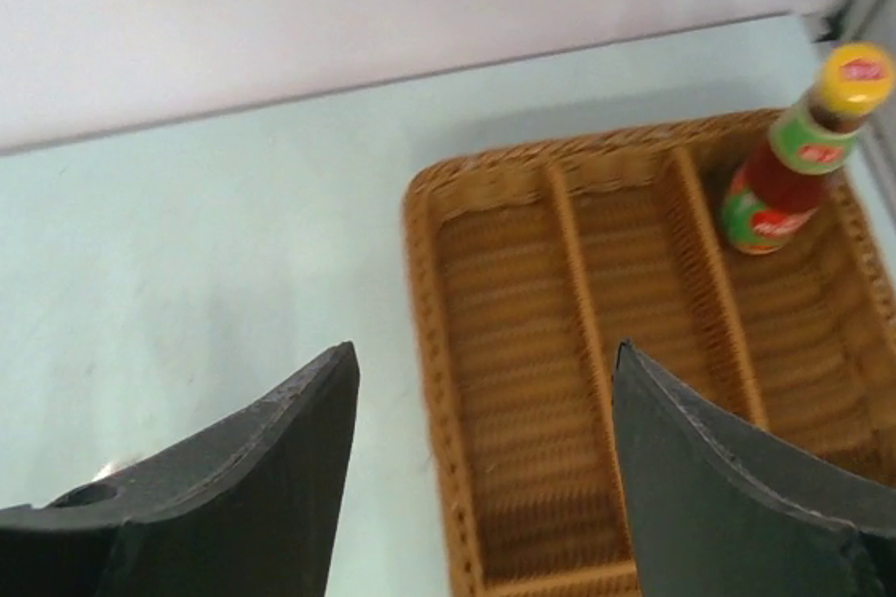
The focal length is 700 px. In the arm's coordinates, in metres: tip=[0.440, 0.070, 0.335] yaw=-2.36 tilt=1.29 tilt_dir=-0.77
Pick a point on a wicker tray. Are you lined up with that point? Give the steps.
Wicker tray: pixel (421, 220)
Spot straight below the gripper: (512, 501)
Gap right in the image ≈ -0.057 m
Gap up in the image ≈ 0.170 m
Image right, in the arm's axes = (cos(yaw), sin(yaw)) = (cos(-2.36), sin(-2.36)) = (-0.710, -0.704)
Image up, in the arm's axes = (-sin(yaw), cos(yaw)) = (0.704, -0.710)
Move = gap right · image right + gap up · image up = -0.057 · (-0.710, -0.704) + 0.170 · (0.704, -0.710) = (0.160, -0.081) m
New position = tip + move = (0.440, 0.070) + (0.160, -0.081) = (0.600, -0.011) m
Length of the move = √(0.160² + (-0.081)²) = 0.179 m
Lined up (within 0.02 m)? 0.179 ≥ 0.02, so no
